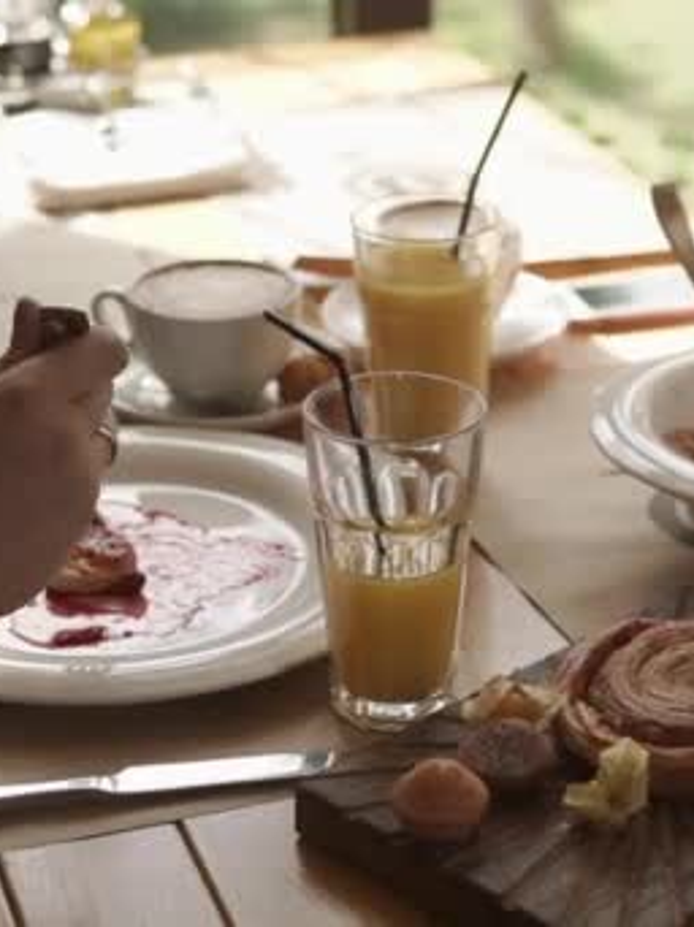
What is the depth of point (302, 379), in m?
1.400
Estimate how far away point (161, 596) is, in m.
1.153
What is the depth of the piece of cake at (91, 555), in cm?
114.5
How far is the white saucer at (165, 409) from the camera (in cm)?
137.2
